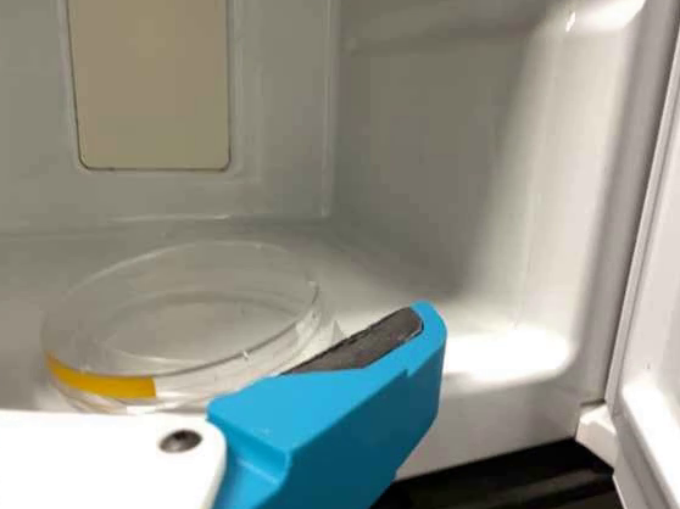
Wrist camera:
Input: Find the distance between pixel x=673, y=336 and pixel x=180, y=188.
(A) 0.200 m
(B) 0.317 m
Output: (B)
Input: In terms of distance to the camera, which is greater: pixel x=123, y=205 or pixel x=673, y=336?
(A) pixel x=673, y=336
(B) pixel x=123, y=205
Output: (B)
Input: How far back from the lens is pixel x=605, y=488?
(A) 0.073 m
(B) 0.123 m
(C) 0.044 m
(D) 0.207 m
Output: (D)
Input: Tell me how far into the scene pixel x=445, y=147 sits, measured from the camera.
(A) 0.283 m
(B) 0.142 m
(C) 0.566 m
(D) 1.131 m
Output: (A)
